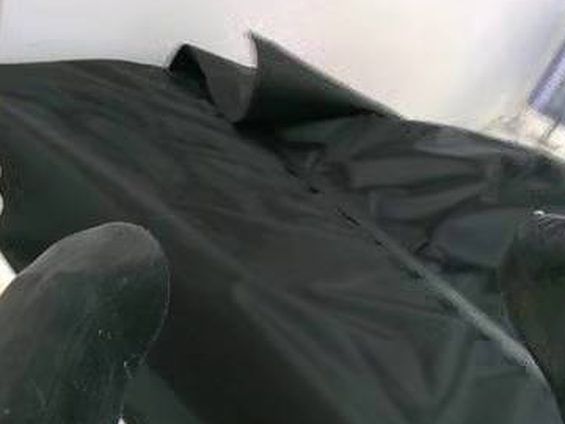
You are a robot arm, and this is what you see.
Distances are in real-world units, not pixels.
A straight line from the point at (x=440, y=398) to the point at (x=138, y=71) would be 0.46 metres long.
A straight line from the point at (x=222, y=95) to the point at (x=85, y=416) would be 0.65 metres long.
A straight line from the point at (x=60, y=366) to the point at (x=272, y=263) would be 0.40 metres long.
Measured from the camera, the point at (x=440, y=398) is 0.41 metres away.
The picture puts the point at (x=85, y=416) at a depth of 0.07 metres.
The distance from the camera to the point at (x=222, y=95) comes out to 0.70 metres.
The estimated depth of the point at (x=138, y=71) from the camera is 0.68 metres.
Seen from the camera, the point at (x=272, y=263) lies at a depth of 0.47 metres.
